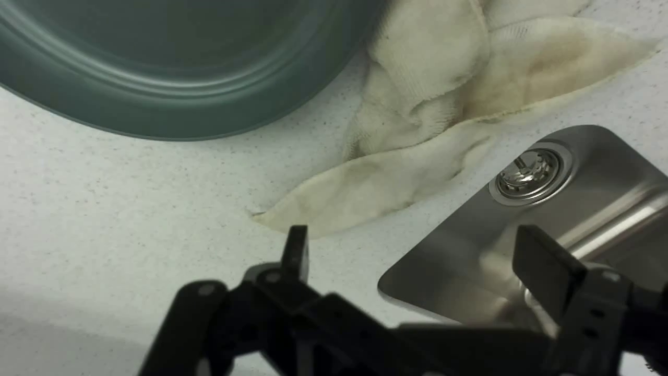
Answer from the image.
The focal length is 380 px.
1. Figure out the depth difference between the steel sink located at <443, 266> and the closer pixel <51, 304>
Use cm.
8.6 centimeters
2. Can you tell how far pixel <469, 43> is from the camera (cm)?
22.0 centimeters
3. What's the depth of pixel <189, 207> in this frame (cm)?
32.1 centimeters
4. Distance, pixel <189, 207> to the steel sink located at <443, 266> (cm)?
31.7 centimeters
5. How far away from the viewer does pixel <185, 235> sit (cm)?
34.2 centimeters
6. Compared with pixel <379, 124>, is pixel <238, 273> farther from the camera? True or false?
True
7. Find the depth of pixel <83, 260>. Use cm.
35.6 centimeters
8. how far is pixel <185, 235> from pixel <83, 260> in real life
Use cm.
10.4 centimeters
